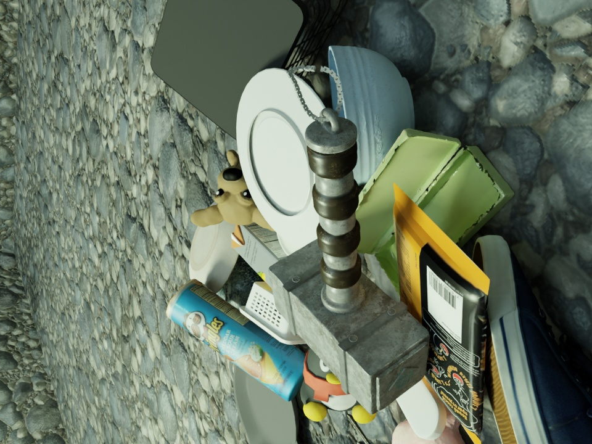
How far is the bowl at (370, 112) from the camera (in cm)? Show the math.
Opposite edges: (330, 45), (370, 177)
Physical span ~ 14.5 cm
Span in pixels = sqrt((370 - 330)**2 + (177 - 45)**2) = 138 px
Focal length ~ 570 px
Distance from the camera = focal length * physical span / span in pixels = 570 * 14.5 / 138 = 59.9 cm
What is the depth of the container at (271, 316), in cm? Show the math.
Opposite edges: (255, 282), (296, 345)
Physical span ~ 10.7 cm
Span in pixels = sqrt((296 - 255)**2 + (345 - 282)**2) = 75 px
Distance from the camera = focal length * physical span / span in pixels = 570 * 10.7 / 75 = 81.3 cm
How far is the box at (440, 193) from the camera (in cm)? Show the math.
Opposite edges: (359, 251), (481, 151)
Physical span ~ 16.5 cm
Span in pixels = sqrt((481 - 359)**2 + (251 - 151)**2) = 158 px
Distance from the camera = focal length * physical span / span in pixels = 570 * 16.5 / 158 = 59.5 cm
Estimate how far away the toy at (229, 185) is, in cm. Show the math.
Opposite edges: (190, 221), (266, 221)
Physical span ~ 10.8 cm
Span in pixels = 266 - 190 = 76 px
Distance from the camera = focal length * physical span / span in pixels = 570 * 10.8 / 76 = 81.0 cm
